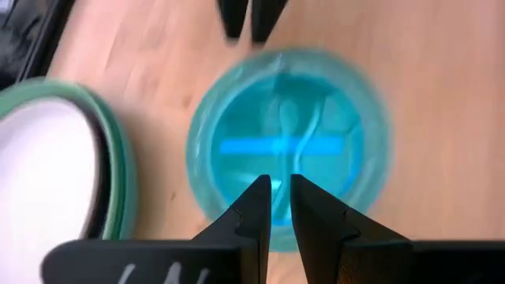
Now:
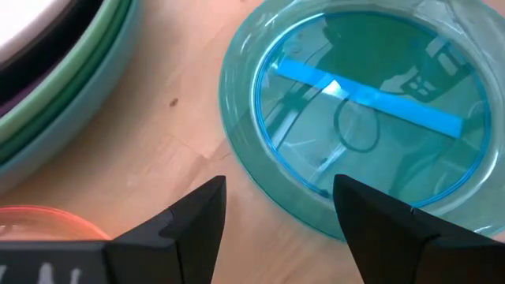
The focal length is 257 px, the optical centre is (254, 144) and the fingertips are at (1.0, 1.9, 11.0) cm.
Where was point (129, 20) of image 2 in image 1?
[127, 168]
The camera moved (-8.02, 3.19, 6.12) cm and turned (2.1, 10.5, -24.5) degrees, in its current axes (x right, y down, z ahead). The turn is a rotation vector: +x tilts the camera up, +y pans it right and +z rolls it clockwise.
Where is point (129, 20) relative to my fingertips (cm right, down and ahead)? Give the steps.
Same point in image 1: (127, 168)
Lens distortion: small
Without the rotation = (127, 168) rotated by (-2.1, -10.5, 24.5) degrees = (63, 108)
Shift in y = 108 - 20 = 88 px
Pixels from centre = 108 - 144 = -36 px
Depth = (focal length * move down - pixels from centre * move ahead) / shift = (257 * 3.19 - (-36) * 6.12) / 88 = (819.83 - (-220.32)) / 88 = 1040.15 / 88 = 11.8 cm
Right of the camera ≈ -5.9 cm
Down from the camera ≈ -5.8 cm
From the fingertips = (right, down, depth) - fingertips = (-5.9, -5.8, 11.8) - (1.0, 1.9, 11.0) = (-6.9, -7.7, 0.8) cm
Would the fingertips close on that exact spot? no
